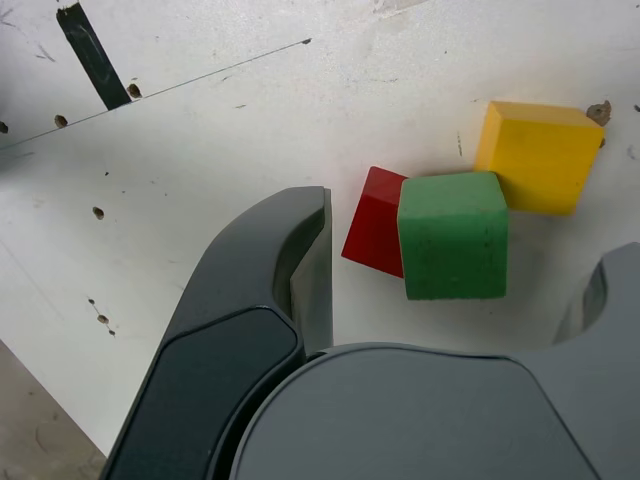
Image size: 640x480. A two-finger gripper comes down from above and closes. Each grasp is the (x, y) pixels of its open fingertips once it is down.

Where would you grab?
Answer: [[362, 224], [543, 221]]

